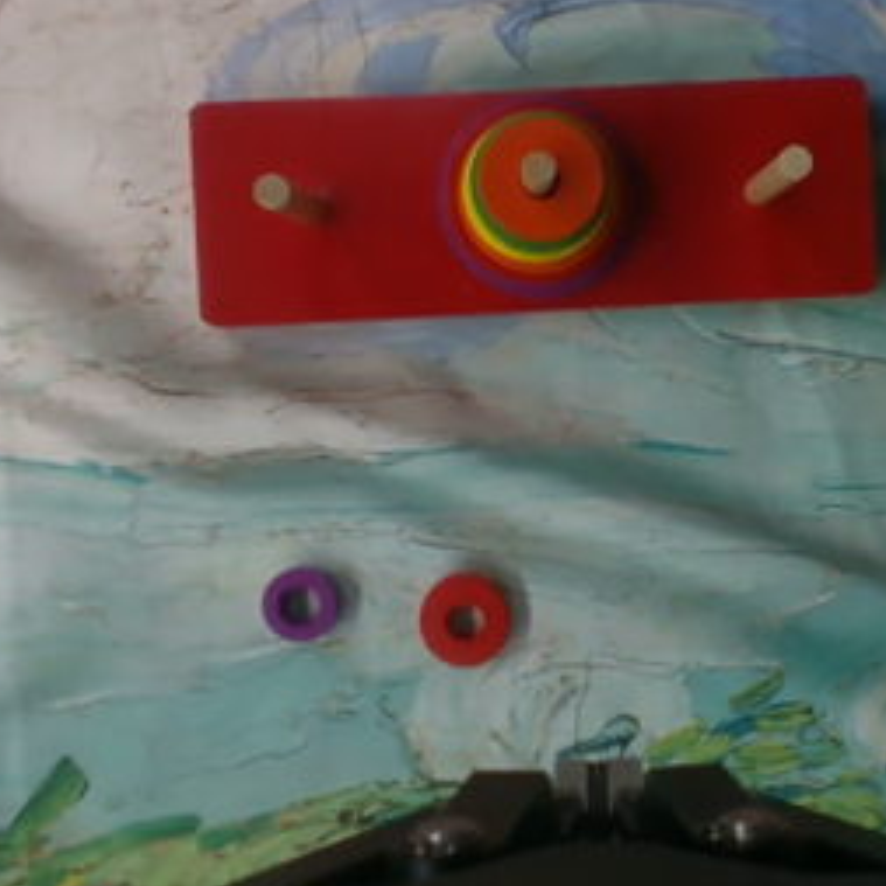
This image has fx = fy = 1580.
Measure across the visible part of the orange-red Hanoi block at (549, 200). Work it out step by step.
Real size ≈ 17.8 cm
Edges: (199, 216), (874, 186)
Apparent size = √((874 - 199)² + (216 - 186)²) = 676 px
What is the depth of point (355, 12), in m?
0.427
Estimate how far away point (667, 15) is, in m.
0.432
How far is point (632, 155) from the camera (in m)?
0.419
